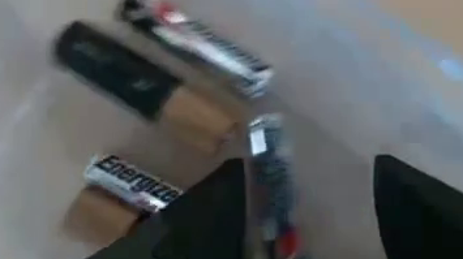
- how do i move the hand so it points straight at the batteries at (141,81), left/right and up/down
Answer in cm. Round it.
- left 5 cm, then up 2 cm
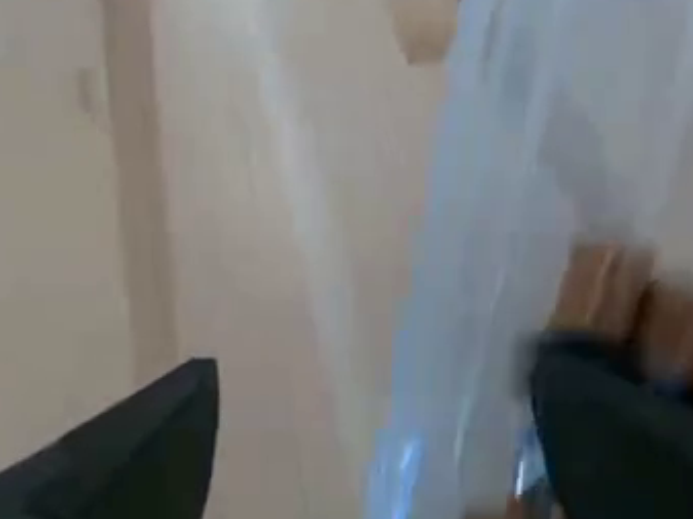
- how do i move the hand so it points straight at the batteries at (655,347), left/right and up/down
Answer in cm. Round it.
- right 5 cm, then up 0 cm
